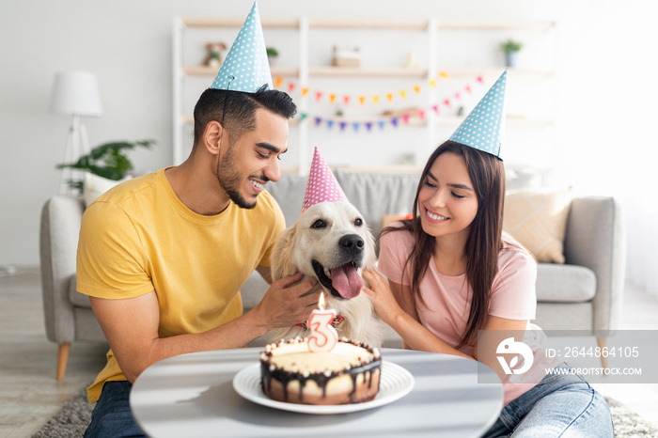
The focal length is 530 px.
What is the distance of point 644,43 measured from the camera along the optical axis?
563 centimetres

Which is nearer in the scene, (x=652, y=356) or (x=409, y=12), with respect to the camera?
(x=652, y=356)

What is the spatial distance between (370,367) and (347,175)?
2.94 meters

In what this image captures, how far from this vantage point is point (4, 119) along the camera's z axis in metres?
6.46

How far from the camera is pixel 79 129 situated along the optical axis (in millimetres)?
6324

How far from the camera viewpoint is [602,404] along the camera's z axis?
143 centimetres

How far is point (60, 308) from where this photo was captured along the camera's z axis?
2.85m

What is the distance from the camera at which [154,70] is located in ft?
21.4

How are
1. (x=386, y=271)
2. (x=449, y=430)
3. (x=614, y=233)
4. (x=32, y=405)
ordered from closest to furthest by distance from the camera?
(x=449, y=430) < (x=386, y=271) < (x=32, y=405) < (x=614, y=233)

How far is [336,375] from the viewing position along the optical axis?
2.87 ft

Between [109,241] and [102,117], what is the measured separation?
5.72 metres

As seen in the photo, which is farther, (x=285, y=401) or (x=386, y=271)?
(x=386, y=271)

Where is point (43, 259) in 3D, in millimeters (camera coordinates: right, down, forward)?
(-1544, 221, 2859)

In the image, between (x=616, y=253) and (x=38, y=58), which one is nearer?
(x=616, y=253)

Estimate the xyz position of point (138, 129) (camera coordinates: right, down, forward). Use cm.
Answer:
(-237, -112, 657)

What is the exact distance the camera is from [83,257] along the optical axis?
1.45m

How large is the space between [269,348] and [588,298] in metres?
2.61

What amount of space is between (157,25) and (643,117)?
5.65 metres

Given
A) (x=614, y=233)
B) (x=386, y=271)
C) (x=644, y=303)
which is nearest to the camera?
(x=386, y=271)

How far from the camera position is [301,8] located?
21.5 ft

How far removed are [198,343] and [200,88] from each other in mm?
5702

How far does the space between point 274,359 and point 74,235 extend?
2396 mm

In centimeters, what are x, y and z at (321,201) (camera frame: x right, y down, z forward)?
(-3, -6, 182)
